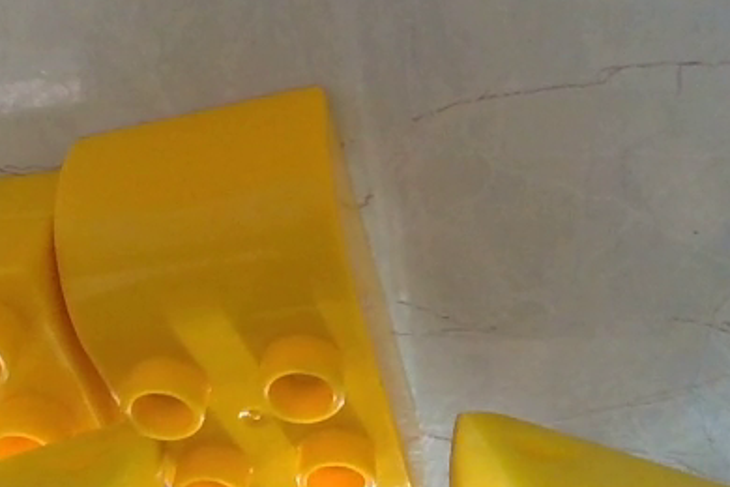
Fingertips to the yellow brick at pixel [227, 306]: how far?
Answer:
3 cm
